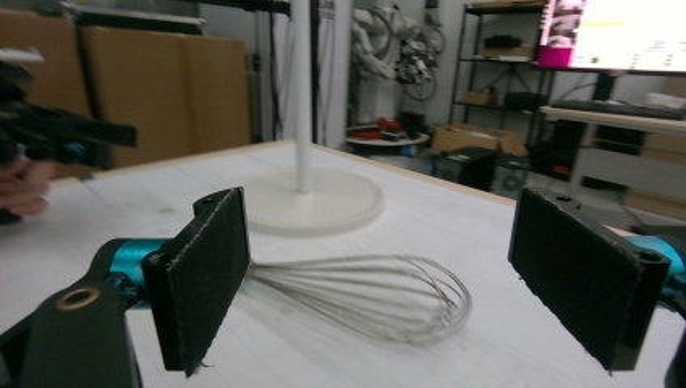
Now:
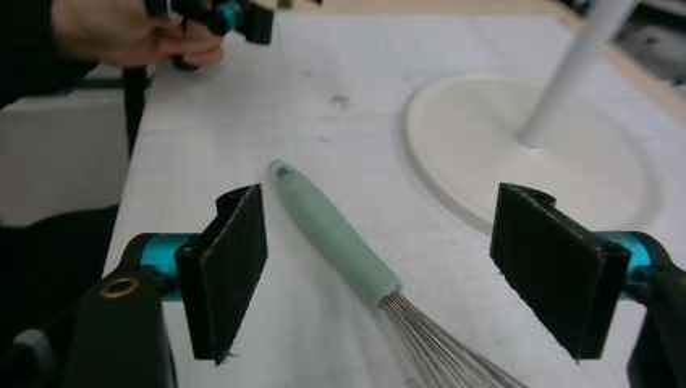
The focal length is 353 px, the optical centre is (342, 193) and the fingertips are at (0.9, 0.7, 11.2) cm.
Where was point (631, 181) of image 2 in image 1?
[365, 193]
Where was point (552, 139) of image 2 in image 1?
[317, 187]
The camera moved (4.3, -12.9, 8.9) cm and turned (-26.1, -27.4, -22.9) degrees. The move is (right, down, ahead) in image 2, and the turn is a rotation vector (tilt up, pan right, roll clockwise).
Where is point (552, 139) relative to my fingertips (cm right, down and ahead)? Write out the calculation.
Same point in image 1: (317, 187)
Lens distortion: small
Corrected for the turn = (317, 187) rotated by (26.1, 27.4, 22.9) degrees = (545, 32)
Parallax in y = 32 - 139 = -107 px
Pixels from centre = 32 - 193 = -161 px
Depth = (focal length * move down - pixels from centre * move ahead) / parallax = (353 * (-12.9) - (-161) * 8.9) / (-107) = (-4553.7 - (-1432.9)) / (-107) = -3120.8 / (-107) = 29.2 cm
Right of the camera = (x - centre x) * depth / focal length = (552 - 342) * 29.2 / 353 = 17.4 cm
Down from the camera = (y - centre y) * depth / focal length = (139 - 193) * 29.2 / 353 = -4.5 cm
Offset = (right, down, depth) - fingertips = (17.4, -4.5, 29.2) - (0.9, 0.7, 11.2) = (16.5, -5.2, 18.0) cm
Is that point where the fingertips would close? no
